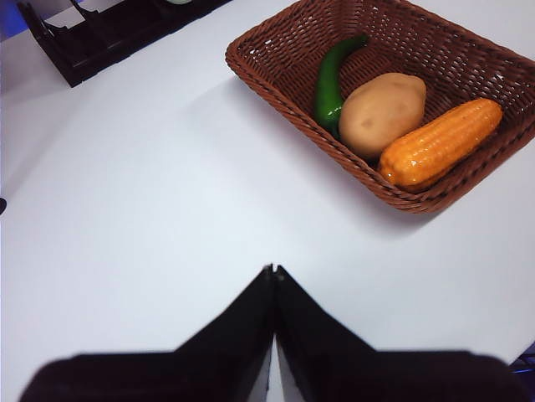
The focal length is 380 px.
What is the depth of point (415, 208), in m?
0.287
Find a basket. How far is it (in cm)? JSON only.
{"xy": [463, 67], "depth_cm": 37.9}
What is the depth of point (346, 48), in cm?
44.5
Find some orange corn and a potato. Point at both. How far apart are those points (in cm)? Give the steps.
Orange corn: at (420, 157), depth ~ 30.6 cm
Potato: at (385, 108), depth ~ 32.9 cm
Gap across the image ~ 5.0 cm
Depth gap = 32.9 - 30.6 = 2.3 cm
Distance = sqrt(gap across the image**2 + depth gap**2) = sqrt(5.0**2 + 2.3**2) = 5.5 cm
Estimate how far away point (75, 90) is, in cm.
52.8
